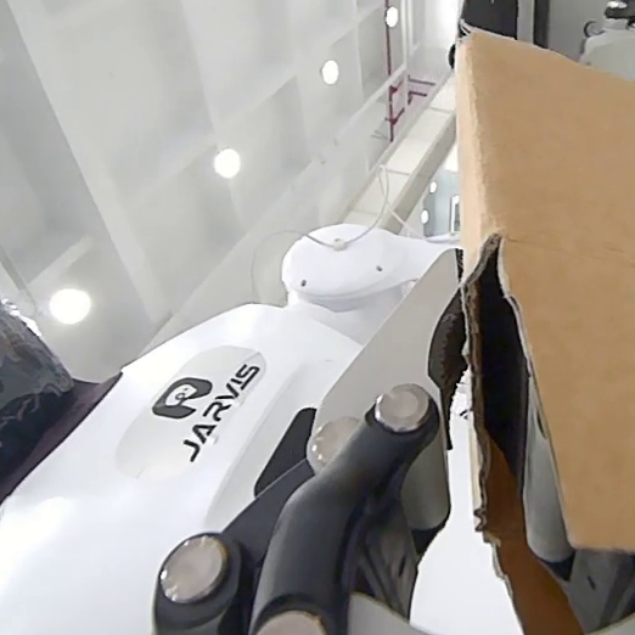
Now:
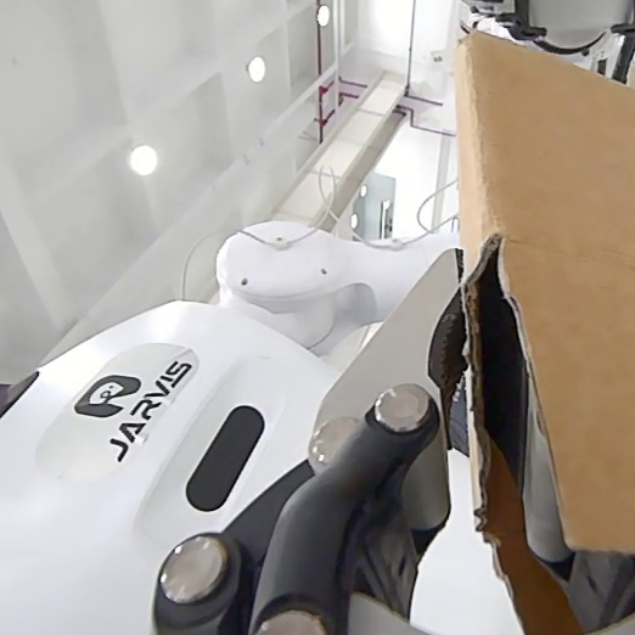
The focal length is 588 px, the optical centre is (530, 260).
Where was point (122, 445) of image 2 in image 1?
[194, 446]
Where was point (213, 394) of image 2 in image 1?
[279, 396]
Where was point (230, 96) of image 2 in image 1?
[306, 99]
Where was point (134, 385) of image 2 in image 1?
[206, 387]
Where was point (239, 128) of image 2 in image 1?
[315, 129]
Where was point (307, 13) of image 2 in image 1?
[376, 16]
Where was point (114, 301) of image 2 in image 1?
[205, 296]
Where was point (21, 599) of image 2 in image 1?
[100, 592]
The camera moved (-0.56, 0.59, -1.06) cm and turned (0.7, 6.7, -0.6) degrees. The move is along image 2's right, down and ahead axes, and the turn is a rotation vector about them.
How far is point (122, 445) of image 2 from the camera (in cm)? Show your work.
Match in image 1: (194, 446)
Lens distortion: too large to triangulate
Estimated depth ~ 31.5 cm
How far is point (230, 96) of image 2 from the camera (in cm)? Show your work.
Match in image 1: (306, 99)
Lens distortion: small
Without the rotation = (306, 99) rotated by (-0.7, -6.7, 0.6) degrees = (226, 95)
Disparity in x = 226 - 230 = -4 px, too small to triangulate
Estimated depth ~ 498.4 cm
